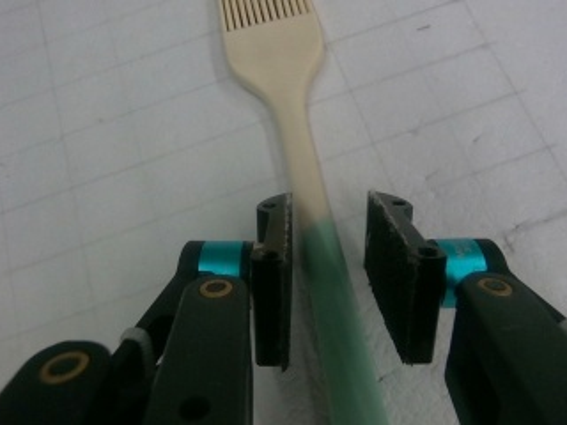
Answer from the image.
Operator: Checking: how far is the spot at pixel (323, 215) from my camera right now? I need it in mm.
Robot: Roughly 111 millimeters
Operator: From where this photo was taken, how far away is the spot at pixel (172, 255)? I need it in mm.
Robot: Roughly 116 millimeters
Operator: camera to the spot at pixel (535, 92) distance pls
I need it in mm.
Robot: Roughly 117 millimeters
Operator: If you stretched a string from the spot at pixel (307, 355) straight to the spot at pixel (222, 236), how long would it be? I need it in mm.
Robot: Roughly 42 millimeters
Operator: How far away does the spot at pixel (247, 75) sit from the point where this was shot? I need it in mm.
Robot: Roughly 121 millimeters
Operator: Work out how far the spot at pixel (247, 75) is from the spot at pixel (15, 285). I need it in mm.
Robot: Roughly 96 millimeters
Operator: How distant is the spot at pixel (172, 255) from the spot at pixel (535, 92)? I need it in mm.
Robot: Roughly 122 millimeters
